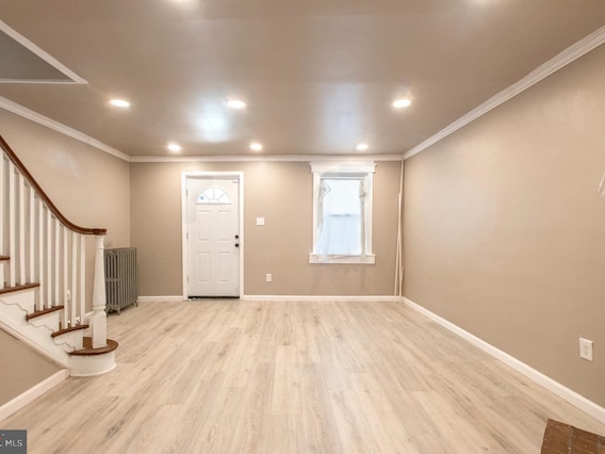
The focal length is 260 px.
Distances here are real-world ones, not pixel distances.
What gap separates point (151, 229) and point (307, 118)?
314 centimetres

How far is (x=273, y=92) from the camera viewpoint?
7.25ft

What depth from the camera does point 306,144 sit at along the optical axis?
3.69m

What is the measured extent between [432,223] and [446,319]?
1.17m

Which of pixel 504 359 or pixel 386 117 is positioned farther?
pixel 386 117

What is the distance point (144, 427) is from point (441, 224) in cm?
338

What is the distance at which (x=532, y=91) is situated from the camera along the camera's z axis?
2101mm

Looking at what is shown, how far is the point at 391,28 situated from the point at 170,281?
431 centimetres

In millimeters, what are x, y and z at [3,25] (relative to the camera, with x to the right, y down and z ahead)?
(-1681, -1134, 1429)

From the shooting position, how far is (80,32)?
1503 mm

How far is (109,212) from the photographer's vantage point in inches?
146

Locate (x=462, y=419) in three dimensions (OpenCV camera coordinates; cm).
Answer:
(98, 118, 166)

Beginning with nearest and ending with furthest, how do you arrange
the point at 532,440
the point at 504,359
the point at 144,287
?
the point at 532,440
the point at 504,359
the point at 144,287

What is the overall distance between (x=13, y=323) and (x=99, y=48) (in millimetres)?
1843

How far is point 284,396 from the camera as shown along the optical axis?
1.83 meters

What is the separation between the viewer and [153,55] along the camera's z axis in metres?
1.73

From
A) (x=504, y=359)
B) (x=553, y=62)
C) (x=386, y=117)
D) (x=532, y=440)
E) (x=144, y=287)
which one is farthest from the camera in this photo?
(x=144, y=287)

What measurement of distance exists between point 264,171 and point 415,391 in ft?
11.4

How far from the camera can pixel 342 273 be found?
4.33 meters

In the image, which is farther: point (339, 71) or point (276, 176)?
point (276, 176)

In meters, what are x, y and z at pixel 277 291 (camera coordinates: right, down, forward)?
(-0.42, 1.05, 4.31)

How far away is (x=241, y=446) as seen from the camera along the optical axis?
1412 mm

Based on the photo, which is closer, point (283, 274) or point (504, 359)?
point (504, 359)
